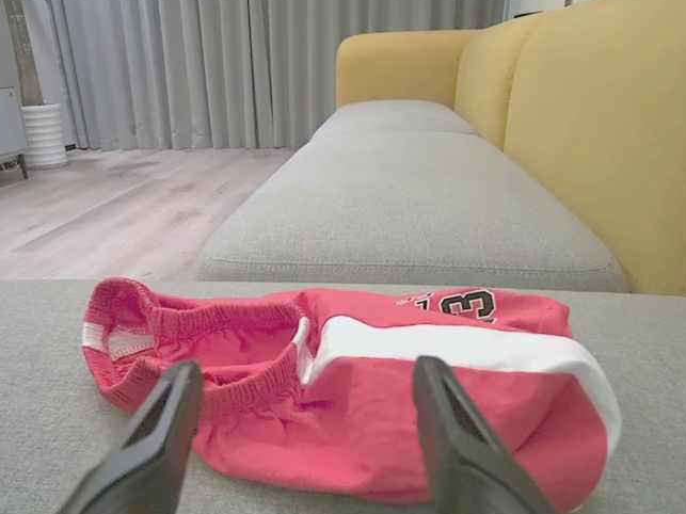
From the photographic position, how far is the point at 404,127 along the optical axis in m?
1.781

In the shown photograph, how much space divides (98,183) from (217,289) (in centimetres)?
262.2

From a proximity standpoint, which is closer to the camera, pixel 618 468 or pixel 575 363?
pixel 575 363

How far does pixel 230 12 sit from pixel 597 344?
12.286 feet

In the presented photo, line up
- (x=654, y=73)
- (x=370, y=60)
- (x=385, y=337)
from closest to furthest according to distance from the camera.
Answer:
(x=385, y=337)
(x=654, y=73)
(x=370, y=60)

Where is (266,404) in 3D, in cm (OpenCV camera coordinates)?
(-3.8, 7.4, 25.4)

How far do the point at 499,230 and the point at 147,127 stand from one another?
3.648 metres

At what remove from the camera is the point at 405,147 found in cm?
129.5

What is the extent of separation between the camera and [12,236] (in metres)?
1.912

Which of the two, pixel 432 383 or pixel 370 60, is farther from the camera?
pixel 370 60

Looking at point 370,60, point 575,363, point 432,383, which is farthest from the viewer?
point 370,60

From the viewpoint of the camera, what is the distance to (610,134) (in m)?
0.838

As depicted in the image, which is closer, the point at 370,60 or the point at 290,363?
the point at 290,363

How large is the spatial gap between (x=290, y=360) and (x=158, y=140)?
395.8 centimetres

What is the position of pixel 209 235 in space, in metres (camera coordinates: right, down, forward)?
(-0.490, -0.080, 1.921)

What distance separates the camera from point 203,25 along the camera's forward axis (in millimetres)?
3640

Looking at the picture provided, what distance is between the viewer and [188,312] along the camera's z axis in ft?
0.979

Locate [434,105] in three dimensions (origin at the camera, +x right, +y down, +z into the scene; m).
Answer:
(0.408, -0.679, 2.541)

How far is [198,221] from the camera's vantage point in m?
2.087

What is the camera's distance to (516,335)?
235mm

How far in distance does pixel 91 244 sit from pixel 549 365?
1.872 metres

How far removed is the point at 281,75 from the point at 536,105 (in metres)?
2.684

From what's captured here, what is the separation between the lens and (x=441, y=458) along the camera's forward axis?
8.3 centimetres
